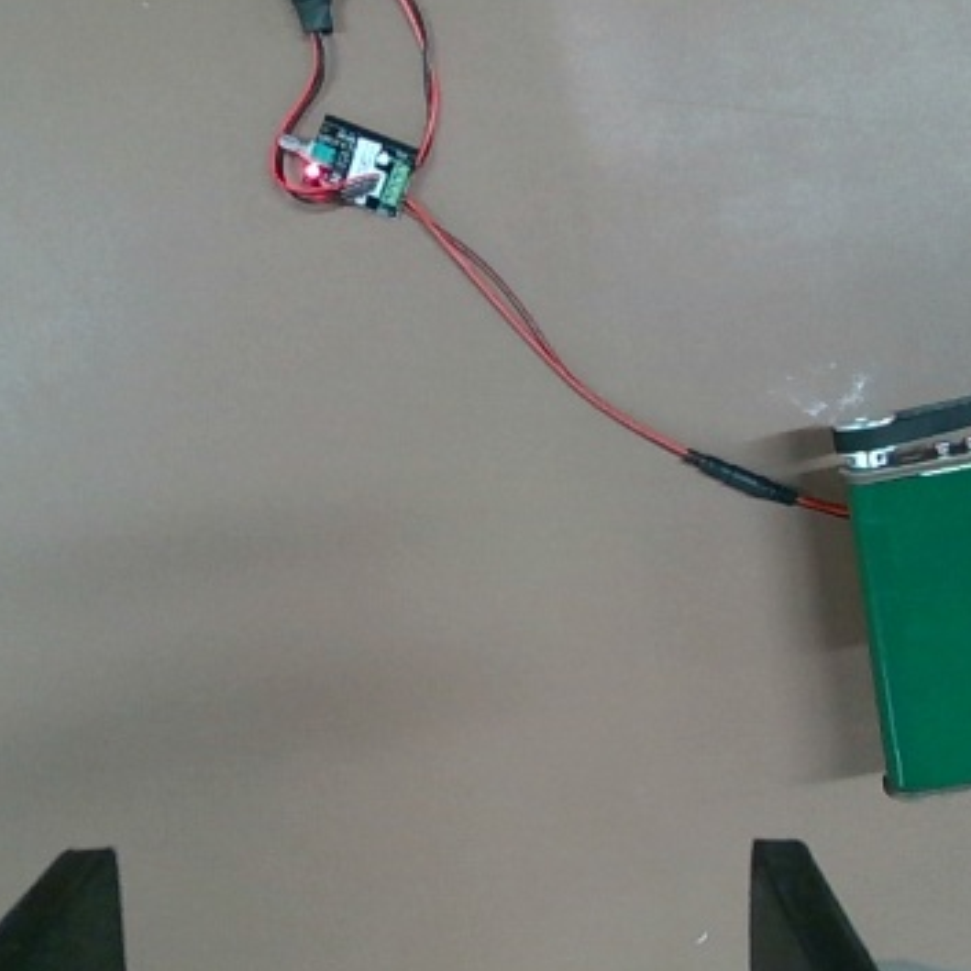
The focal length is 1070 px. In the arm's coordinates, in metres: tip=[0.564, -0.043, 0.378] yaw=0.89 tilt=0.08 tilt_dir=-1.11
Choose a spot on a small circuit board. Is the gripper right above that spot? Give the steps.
Small circuit board: at (364, 163)
Going straight down, the gripper lands at: (514, 466)
Gap right in the picture ≈ -0.069 m
Gap up in the picture ≈ 0.152 m
Picture right, in the arm's axes = (cos(yaw), sin(yaw)) = (cos(0.89), sin(0.89)) = (0.629, 0.777)
Picture up, in the arm's axes = (-sin(yaw), cos(yaw)) = (-0.777, 0.629)
Move = gap right × picture right + gap up × picture up = -0.069 × (0.629, 0.777) + 0.152 × (-0.777, 0.629) = (-0.162, 0.042) m
Goal = tip + move = (0.564, -0.043) + (-0.162, 0.042) = (0.402, -0.001) m
Distance to move = √((-0.162)² + 0.042²) = 0.167 m
Lined up (within 0.02 m)? 0.167 ≥ 0.02, so no
